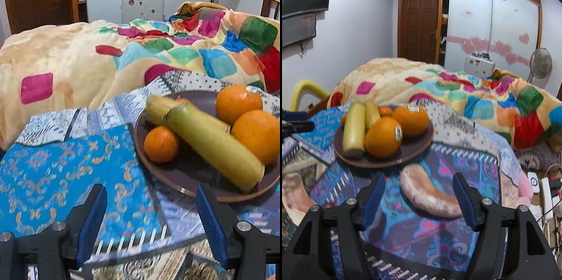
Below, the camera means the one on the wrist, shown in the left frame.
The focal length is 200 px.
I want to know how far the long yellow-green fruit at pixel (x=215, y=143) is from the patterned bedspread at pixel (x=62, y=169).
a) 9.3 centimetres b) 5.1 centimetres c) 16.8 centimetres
c

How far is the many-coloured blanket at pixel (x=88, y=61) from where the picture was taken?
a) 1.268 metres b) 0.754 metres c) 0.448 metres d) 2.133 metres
c

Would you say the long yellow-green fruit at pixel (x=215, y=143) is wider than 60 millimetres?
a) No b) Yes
a

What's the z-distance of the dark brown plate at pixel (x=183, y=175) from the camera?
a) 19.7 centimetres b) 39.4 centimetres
a

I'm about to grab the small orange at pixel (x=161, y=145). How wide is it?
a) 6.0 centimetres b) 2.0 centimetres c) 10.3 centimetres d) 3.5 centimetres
d

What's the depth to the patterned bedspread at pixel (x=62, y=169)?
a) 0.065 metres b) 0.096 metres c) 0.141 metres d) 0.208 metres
d

